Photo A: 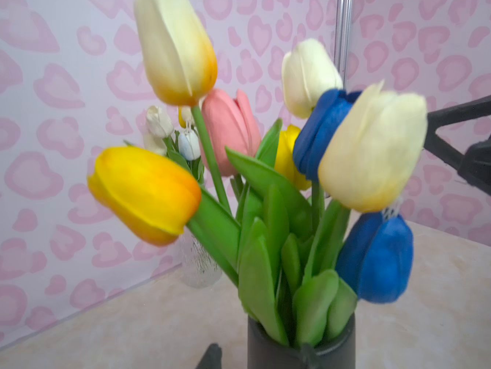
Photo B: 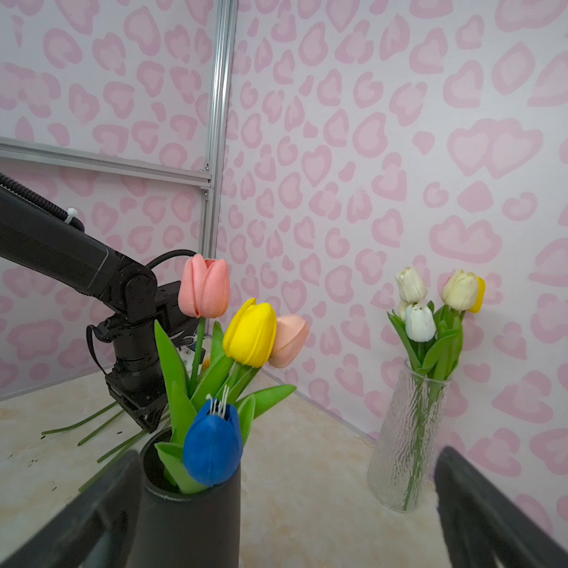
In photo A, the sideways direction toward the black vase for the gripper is right.
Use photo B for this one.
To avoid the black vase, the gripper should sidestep right.
